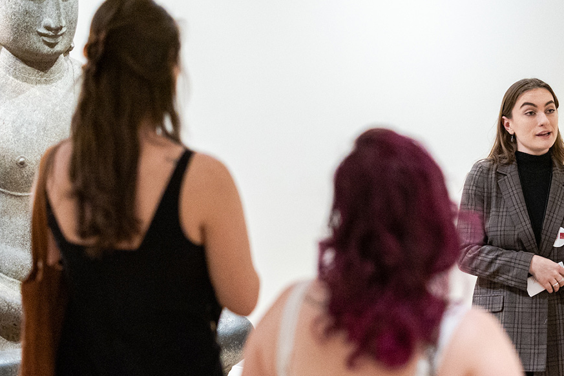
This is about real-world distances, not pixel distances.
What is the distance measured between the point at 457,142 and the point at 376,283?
4265mm

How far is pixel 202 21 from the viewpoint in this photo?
16.3 feet

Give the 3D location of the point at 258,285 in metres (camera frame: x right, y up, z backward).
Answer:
(-0.04, -0.16, -1.98)

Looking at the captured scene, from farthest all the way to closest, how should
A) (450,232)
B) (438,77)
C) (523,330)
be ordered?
(438,77), (523,330), (450,232)

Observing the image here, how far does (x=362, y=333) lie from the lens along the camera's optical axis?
1.50 metres

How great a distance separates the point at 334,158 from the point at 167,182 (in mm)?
3515

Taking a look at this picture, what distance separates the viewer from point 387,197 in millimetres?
1536

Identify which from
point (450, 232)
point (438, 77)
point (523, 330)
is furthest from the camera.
point (438, 77)

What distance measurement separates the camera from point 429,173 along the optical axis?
156 cm

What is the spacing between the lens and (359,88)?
17.8 feet

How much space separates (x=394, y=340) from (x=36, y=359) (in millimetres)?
756

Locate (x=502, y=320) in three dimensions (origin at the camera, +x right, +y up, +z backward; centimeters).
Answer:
(61, -37, -323)

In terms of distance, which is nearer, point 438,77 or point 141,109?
point 141,109

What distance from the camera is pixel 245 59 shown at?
5108 mm

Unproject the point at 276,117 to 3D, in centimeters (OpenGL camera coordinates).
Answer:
(-2, 31, -520)

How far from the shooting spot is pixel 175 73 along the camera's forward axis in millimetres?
1971

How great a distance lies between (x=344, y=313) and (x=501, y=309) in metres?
1.80

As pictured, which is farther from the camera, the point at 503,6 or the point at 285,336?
the point at 503,6

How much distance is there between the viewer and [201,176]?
1876 millimetres

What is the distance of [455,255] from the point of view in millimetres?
1578

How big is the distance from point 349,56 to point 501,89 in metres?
0.90

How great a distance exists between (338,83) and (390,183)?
3.87m

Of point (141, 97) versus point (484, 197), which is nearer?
point (141, 97)
